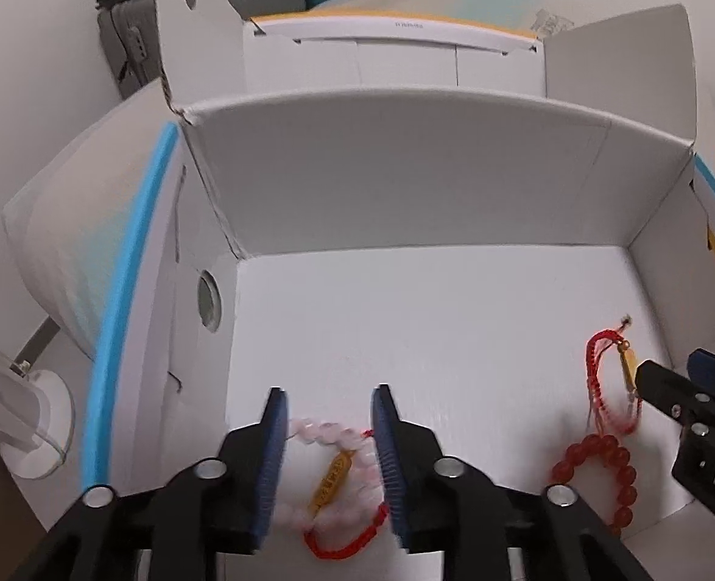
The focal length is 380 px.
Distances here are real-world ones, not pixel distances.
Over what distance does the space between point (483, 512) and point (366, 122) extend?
0.168 meters

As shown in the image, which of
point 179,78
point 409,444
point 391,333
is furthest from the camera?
point 391,333

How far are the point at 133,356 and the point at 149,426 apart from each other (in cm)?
2.5

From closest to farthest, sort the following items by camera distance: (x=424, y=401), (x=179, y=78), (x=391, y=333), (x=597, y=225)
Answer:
(x=179, y=78) → (x=424, y=401) → (x=391, y=333) → (x=597, y=225)

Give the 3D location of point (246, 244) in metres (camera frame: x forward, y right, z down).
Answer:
(0.239, -0.073, -0.031)

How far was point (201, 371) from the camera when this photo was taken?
168 millimetres

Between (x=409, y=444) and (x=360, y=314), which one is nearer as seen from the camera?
(x=409, y=444)

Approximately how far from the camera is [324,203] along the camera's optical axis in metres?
0.216

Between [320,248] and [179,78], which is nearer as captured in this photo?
[179,78]

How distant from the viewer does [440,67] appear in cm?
34.9

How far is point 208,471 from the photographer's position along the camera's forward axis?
7.1cm

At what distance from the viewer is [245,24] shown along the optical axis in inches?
12.19

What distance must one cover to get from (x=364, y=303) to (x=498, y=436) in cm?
11.5

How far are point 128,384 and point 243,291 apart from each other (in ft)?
0.468

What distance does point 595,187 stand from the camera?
0.697 ft

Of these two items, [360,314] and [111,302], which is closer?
[111,302]

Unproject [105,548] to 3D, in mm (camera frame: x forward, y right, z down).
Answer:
(46, -46, 48)

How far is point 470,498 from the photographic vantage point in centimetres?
6.6

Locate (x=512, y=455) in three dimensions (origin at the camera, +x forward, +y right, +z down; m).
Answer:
(0.185, 0.090, 0.092)

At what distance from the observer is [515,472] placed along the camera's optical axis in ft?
0.590

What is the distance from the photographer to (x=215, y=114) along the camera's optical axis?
0.154 metres

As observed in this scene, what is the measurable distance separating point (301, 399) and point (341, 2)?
85.6 cm

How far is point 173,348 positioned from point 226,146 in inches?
4.04
